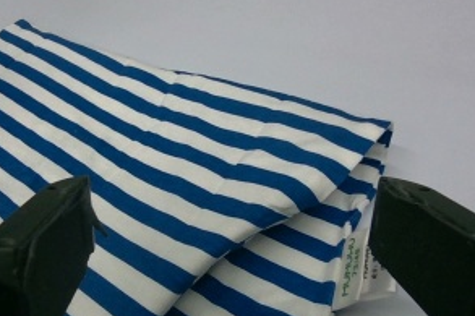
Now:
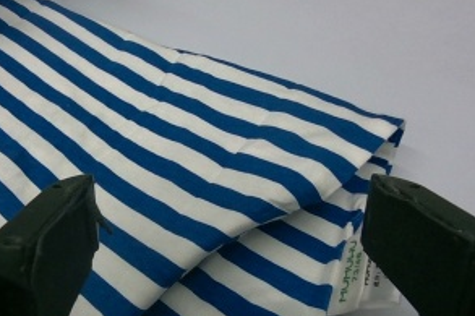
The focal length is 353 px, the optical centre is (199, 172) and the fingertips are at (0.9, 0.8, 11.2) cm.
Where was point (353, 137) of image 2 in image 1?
[344, 141]
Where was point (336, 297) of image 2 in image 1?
[339, 292]
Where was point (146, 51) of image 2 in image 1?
[146, 74]
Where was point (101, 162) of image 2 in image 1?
[110, 182]
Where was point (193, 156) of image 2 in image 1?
[196, 170]
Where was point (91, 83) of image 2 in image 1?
[96, 108]
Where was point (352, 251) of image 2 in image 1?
[351, 248]
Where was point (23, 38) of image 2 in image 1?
[29, 71]
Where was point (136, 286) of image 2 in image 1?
[152, 294]
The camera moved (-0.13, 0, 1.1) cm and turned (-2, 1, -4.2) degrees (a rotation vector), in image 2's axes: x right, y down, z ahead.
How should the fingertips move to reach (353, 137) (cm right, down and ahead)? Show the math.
In image 1: (344, 141)
Lens distortion: small
Corrected for the turn = (344, 141) rotated by (2, -1, 4.2) degrees = (340, 139)
Parallax in x = 340 - 353 = -13 px
Pixels from centre = 340 - 199 = 141 px
Depth = (focal length * move right - pixels from centre * move ahead) / parallax = (353 * (-0.13) - 141 * 1.1) / (-13) = (-45.89 - 155.1) / (-13) = -200.99 / (-13) = 15.5 cm
Right of the camera = (x - centre x) * depth / focal length = (353 - 199) * 15.5 / 353 = 6.8 cm
Down from the camera = (y - centre y) * depth / focal length = (137 - 172) * 15.5 / 353 = -1.5 cm
Offset = (right, down, depth) - fingertips = (6.8, -1.5, 15.5) - (0.9, 0.8, 11.2) = (5.9, -2.3, 4.3) cm
Would closing now pinch that exact spot? no
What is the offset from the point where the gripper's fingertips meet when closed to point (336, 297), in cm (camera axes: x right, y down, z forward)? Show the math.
In image 1: (339, 292)
Lens distortion: small
Corrected for the turn = (339, 292) rotated by (2, -1, 4.2) degrees = (322, 287)
Parallax in x = 322 - 336 = -14 px
Pixels from centre = 322 - 199 = 123 px
Depth = (focal length * move right - pixels from centre * move ahead) / parallax = (353 * (-0.13) - 123 * 1.1) / (-14) = (-45.89 - 135.3) / (-14) = -181.19 / (-14) = 12.9 cm
Right of the camera = (x - centre x) * depth / focal length = (336 - 199) * 12.9 / 353 = 5.0 cm
Down from the camera = (y - centre y) * depth / focal length = (297 - 172) * 12.9 / 353 = 4.6 cm
Offset = (right, down, depth) - fingertips = (5.0, 4.6, 12.9) - (0.9, 0.8, 11.2) = (4.1, 3.8, 1.7) cm
Would closing now pinch that exact spot? no
